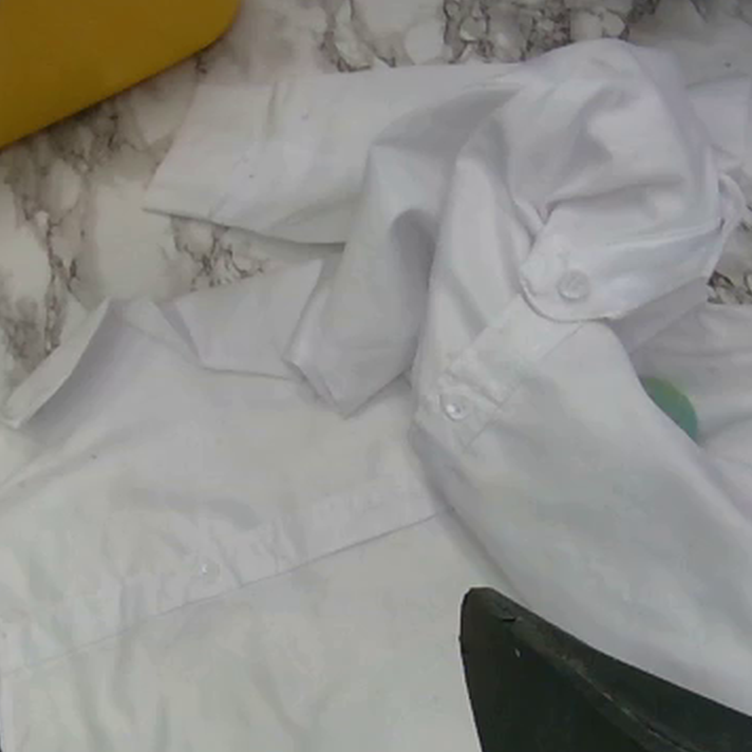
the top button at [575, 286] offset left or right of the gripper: 12.9 cm to the right
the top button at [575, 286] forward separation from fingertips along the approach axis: 18.3 cm
